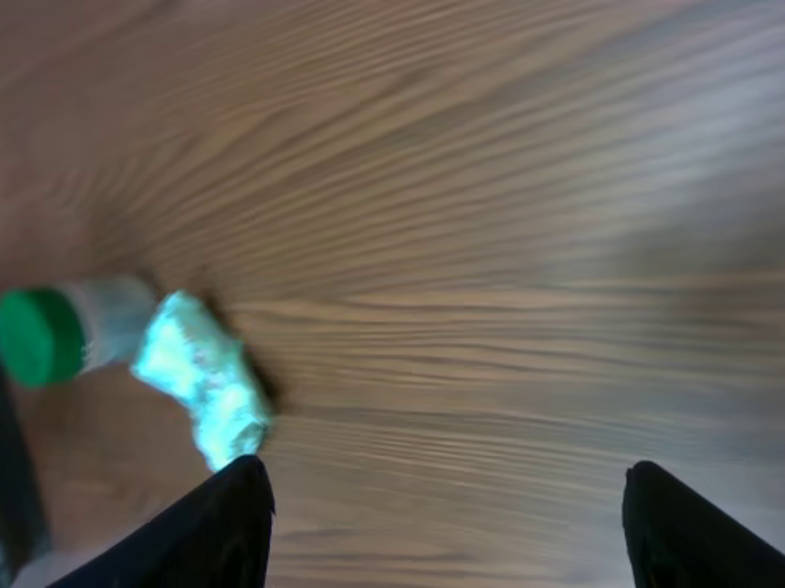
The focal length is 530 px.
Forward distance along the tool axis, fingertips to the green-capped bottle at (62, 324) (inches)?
9.1
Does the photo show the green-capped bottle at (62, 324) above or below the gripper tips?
above
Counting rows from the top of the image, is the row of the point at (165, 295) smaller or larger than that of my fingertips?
smaller
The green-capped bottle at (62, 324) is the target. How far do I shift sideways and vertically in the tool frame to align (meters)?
left: 0.262 and down: 0.092
